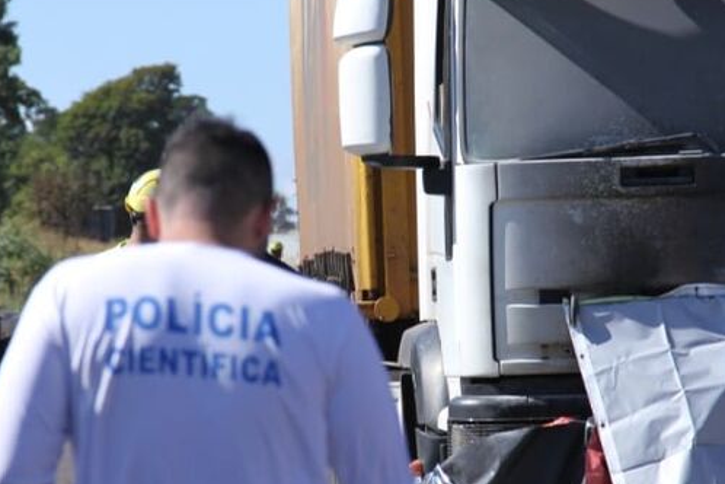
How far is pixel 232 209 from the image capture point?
21.8 ft

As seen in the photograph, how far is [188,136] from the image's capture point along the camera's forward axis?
6.73 metres

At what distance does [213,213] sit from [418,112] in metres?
10.4

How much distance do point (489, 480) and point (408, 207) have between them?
361 centimetres

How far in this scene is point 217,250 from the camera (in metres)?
6.54

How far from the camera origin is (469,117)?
15069mm

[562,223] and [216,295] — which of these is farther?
[562,223]

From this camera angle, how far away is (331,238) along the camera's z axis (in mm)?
23119

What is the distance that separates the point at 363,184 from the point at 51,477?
12123 mm

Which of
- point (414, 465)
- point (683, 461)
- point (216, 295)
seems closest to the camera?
point (216, 295)

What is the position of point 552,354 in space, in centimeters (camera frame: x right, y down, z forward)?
(74, 44, 1506)

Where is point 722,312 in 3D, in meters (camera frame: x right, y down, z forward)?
(1.38, 0.27, 14.86)

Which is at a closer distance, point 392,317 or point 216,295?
point 216,295

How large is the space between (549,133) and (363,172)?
3.68m

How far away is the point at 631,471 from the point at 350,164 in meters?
5.22

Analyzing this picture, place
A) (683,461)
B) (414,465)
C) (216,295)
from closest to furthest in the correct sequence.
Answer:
1. (216,295)
2. (683,461)
3. (414,465)

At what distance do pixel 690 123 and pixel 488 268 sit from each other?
3.17 ft

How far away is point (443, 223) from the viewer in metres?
15.7

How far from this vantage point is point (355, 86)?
15.7 m

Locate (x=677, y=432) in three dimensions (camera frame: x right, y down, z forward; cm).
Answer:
(120, 72, 1476)

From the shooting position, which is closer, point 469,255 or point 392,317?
point 469,255

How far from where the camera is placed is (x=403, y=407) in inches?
734

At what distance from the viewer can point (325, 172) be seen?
23.5m
